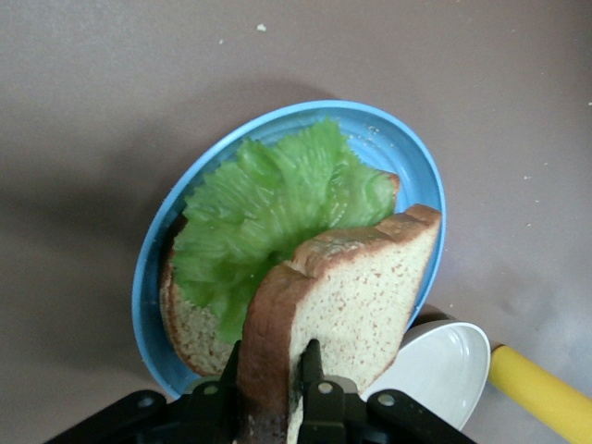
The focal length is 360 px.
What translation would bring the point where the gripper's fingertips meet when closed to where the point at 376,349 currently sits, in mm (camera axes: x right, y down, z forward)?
(49, -1, 15)

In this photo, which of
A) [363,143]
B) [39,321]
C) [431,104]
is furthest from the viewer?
[431,104]

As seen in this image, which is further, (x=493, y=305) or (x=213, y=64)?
(x=493, y=305)

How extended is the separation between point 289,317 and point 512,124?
26.5cm

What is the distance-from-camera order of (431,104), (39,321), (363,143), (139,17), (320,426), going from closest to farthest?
(320,426) < (139,17) < (39,321) < (363,143) < (431,104)

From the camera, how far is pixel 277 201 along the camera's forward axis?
160mm

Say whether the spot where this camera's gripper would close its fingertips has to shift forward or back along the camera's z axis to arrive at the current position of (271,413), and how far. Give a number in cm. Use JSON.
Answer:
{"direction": "back", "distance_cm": 4.8}

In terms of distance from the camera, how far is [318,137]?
0.166 m

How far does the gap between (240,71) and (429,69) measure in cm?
12.5

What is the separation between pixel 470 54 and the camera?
0.237 meters

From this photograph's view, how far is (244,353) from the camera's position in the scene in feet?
0.395

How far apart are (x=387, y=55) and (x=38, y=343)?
237 mm

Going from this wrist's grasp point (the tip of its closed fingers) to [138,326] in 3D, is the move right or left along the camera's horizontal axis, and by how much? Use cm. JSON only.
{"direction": "left", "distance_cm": 6.6}

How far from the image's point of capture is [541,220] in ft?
1.185

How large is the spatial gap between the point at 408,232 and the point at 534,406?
0.338 m

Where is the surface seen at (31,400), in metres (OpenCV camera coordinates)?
(-0.133, 0.087, 0.177)

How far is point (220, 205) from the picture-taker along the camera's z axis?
0.159 m

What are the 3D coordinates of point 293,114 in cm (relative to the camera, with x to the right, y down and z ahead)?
(-0.2, -5.1, 16.3)

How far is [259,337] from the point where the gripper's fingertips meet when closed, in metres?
0.053

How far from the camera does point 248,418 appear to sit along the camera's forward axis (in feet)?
0.382

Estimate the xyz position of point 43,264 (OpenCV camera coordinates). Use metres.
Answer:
(-0.114, 0.017, 0.159)

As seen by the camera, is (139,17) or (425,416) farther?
(139,17)

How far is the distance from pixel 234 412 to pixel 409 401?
0.190ft

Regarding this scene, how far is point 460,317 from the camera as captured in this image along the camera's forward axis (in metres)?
0.351

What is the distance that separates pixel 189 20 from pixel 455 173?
0.689ft

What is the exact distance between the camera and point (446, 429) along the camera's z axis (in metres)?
0.096
